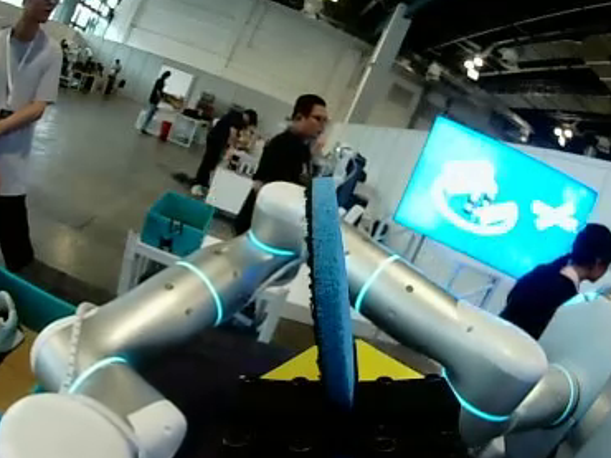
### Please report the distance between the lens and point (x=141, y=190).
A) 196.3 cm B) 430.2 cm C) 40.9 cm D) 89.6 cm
B

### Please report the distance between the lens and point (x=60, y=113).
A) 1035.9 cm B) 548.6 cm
B

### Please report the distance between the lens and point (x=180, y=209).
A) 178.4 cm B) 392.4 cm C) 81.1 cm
A

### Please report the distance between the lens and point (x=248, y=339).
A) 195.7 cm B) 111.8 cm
B

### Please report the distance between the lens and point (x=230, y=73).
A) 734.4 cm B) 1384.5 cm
A

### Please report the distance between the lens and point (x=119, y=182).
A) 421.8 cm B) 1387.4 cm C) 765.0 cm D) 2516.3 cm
A

